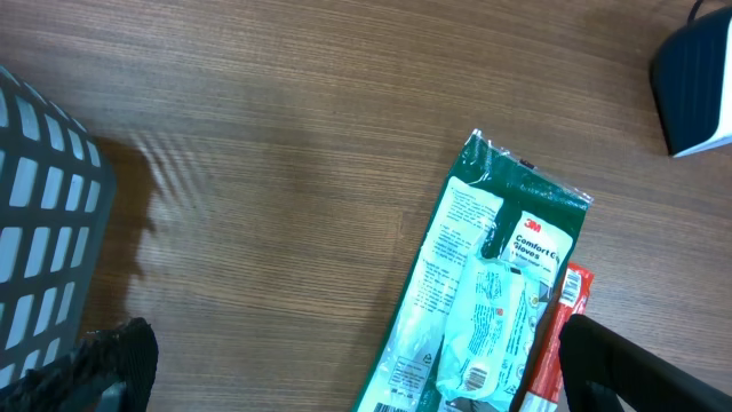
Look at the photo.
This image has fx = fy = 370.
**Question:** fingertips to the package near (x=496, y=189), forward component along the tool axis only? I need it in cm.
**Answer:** Roughly 23.0 cm.

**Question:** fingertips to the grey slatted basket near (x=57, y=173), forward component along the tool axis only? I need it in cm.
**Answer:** Roughly 12.0 cm.

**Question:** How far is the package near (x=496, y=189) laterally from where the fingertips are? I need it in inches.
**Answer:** From here, 4.5 in to the right.

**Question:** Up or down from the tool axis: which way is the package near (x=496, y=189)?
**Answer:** Shift down.

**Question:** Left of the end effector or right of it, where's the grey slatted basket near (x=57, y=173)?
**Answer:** Left, no doubt.

